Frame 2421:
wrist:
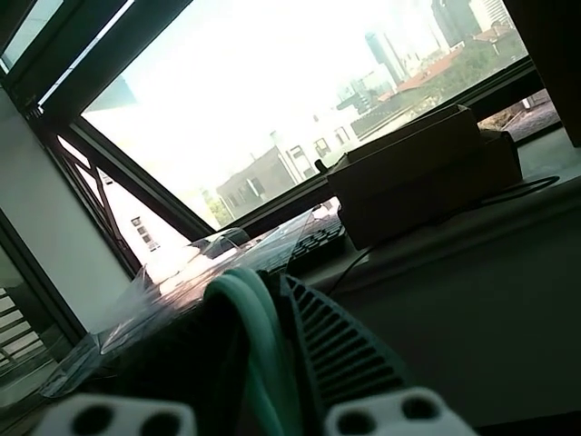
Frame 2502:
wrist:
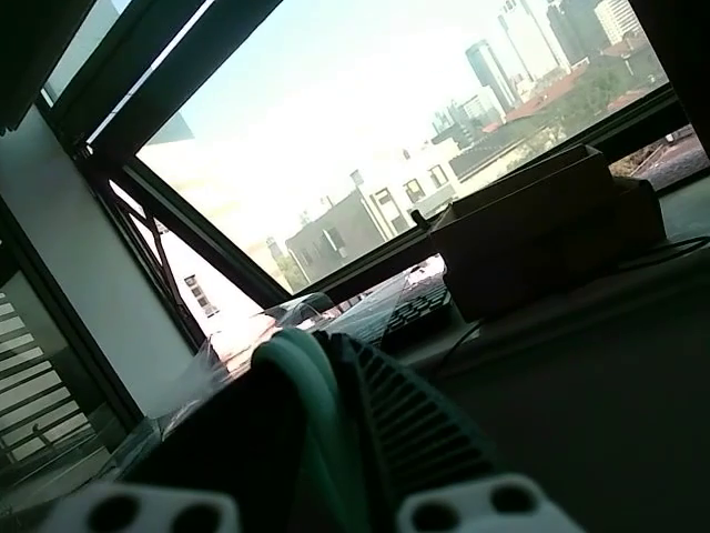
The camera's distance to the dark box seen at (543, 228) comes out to 41.1 centimetres.
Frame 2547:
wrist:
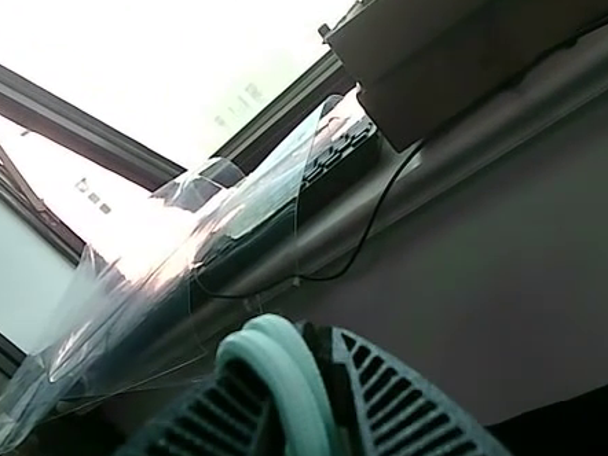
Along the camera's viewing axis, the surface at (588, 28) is 35.1 centimetres out.
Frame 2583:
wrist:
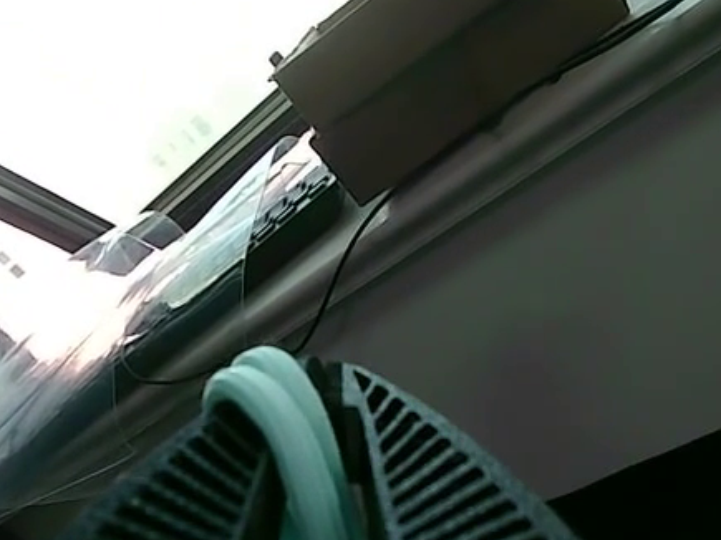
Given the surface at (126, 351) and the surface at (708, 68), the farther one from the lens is the surface at (126, 351).
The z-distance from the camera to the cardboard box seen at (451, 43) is 38.2 centimetres.
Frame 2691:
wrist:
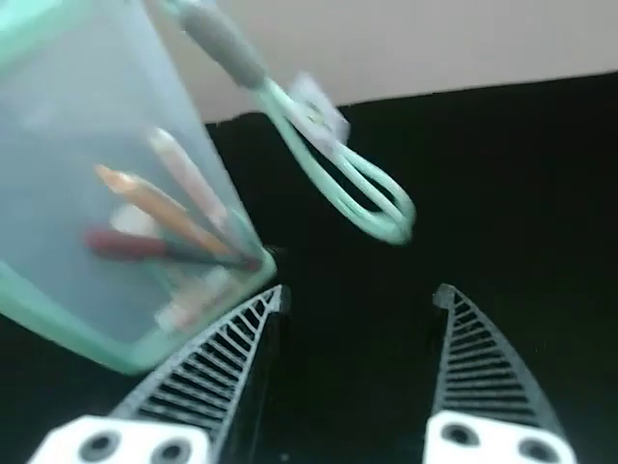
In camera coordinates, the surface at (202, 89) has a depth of 52.5 centimetres.
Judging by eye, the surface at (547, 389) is 25.9 centimetres from the camera.
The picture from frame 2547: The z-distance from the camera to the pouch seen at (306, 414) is 11.3 centimetres.
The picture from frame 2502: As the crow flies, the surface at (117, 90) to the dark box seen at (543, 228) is 68.7 centimetres.
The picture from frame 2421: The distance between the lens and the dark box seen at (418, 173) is 39.7 centimetres.
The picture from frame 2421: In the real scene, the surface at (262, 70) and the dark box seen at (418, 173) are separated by 48.2 centimetres, point to point.
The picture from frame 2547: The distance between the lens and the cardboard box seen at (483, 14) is 36.3 centimetres.
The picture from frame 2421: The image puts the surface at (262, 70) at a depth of 78.3 centimetres.
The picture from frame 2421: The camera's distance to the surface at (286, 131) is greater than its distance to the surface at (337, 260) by 36.3 centimetres.
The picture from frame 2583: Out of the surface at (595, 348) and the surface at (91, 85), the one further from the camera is the surface at (91, 85).
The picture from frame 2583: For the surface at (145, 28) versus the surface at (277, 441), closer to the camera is the surface at (277, 441).
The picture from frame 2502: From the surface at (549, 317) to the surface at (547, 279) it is 3.6 centimetres.
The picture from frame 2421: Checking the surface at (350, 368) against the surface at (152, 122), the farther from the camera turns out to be the surface at (152, 122).
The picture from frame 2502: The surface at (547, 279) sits 42.4 centimetres from the camera.
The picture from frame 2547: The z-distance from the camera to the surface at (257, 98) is 88.6 centimetres.
